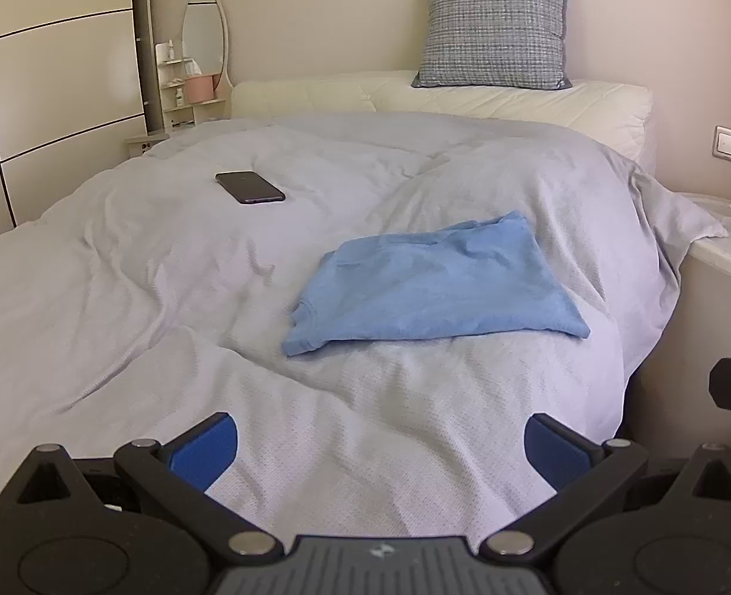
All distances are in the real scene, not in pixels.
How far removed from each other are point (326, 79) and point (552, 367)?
1194 millimetres

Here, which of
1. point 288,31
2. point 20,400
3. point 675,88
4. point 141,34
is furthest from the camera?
point 141,34

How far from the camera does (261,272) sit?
550 mm

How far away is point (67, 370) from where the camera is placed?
1.491 feet

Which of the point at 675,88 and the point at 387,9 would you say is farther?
the point at 387,9

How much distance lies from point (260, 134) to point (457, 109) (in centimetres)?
46.7

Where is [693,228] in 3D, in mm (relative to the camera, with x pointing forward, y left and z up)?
(581, -550, 124)

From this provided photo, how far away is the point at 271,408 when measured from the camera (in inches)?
12.97

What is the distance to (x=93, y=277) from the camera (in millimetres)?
604

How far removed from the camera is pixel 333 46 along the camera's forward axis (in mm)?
1283

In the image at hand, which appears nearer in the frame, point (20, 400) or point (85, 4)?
point (20, 400)

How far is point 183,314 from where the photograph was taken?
20.41 inches

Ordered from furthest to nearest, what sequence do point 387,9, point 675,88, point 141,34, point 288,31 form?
point 141,34 → point 288,31 → point 387,9 → point 675,88

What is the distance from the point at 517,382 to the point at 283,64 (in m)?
1.49

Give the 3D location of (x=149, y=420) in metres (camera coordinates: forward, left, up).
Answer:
(0.340, 0.190, -0.105)

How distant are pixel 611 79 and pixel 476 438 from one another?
3.396ft

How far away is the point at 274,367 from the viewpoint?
0.40m

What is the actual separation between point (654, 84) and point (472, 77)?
47.6 centimetres

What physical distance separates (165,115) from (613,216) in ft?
6.43

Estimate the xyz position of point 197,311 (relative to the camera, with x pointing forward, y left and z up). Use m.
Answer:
(0.513, 0.206, -0.016)

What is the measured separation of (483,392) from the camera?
320mm

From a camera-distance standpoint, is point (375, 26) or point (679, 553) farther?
point (375, 26)

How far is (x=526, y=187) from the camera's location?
58.1cm
